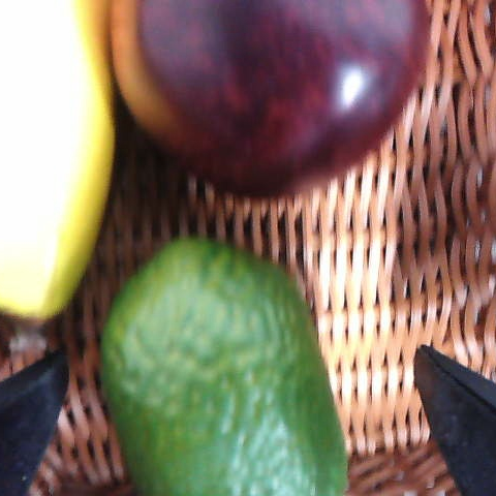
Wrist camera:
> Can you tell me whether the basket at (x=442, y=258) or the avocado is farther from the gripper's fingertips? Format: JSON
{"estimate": "basket"}
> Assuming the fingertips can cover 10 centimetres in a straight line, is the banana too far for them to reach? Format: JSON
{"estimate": false}
